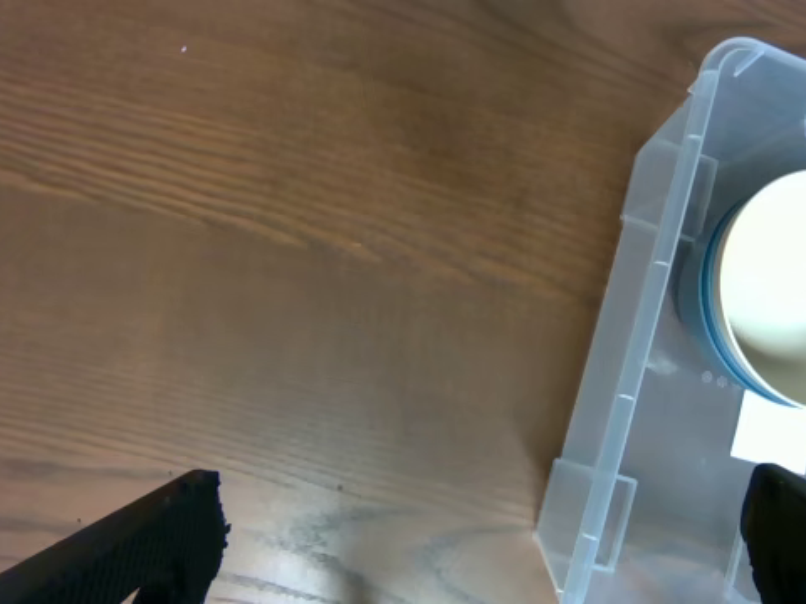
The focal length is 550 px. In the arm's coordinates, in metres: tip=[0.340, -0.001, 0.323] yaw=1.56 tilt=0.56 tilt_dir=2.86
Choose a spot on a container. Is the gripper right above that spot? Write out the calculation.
Container: pixel (638, 536)
Where the gripper would land: (397, 380)
Gap right in the picture ≈ 0.199 m
Gap up in the picture ≈ -0.129 m
Picture right, in the arm's axes = (cos(yaw), sin(yaw)) = (cos(1.56), sin(1.56)) = (0.011, 1.000)
Picture up, in the arm's axes = (-sin(yaw), cos(yaw)) = (-1.000, 0.011)
Move = gap right · picture right + gap up · picture up = 0.199 · (0.011, 1.000) + (-0.129) · (-1.000, 0.011) = (0.131, 0.198) m
Goal = tip + move = (0.340, -0.001) + (0.131, 0.198) = (0.471, 0.197) m
Distance to move = √(0.131² + 0.198²) = 0.237 m
Lined up (within 0.02 m)? 0.237 ≥ 0.02, so no
